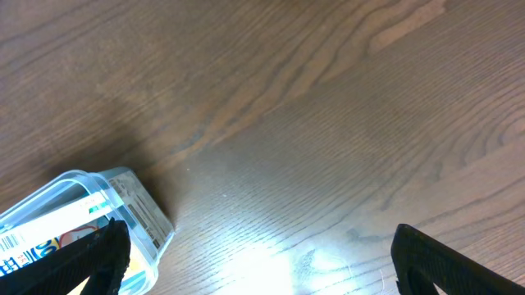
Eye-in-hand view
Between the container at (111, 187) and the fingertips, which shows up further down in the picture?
In the picture, the fingertips appear further down.

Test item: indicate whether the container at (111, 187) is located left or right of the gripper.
Left, judging by the image.

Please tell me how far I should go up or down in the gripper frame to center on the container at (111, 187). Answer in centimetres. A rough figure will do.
It's 8 cm down in the gripper's frame.

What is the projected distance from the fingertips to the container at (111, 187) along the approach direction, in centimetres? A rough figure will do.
The container at (111, 187): 15 cm.

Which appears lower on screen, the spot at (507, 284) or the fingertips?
In the photo, the spot at (507, 284) appears lower than the fingertips.

